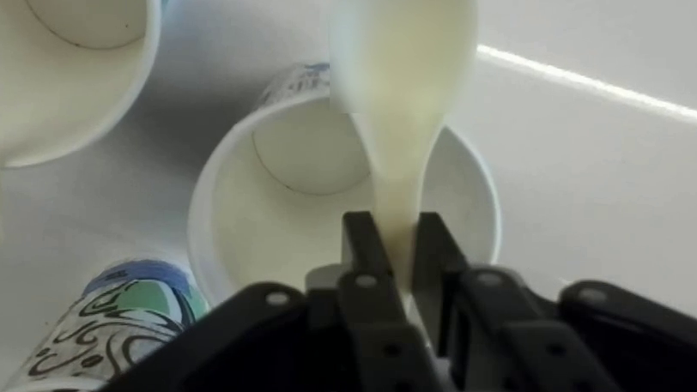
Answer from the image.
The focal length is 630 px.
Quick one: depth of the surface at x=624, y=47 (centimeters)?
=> 28.4 cm
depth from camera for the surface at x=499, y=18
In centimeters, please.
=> 27.3 cm
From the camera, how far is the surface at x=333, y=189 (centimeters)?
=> 28.8 cm
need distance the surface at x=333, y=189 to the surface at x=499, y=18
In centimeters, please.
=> 10.3 cm
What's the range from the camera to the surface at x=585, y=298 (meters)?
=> 0.125 m
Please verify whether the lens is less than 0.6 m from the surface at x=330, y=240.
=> yes
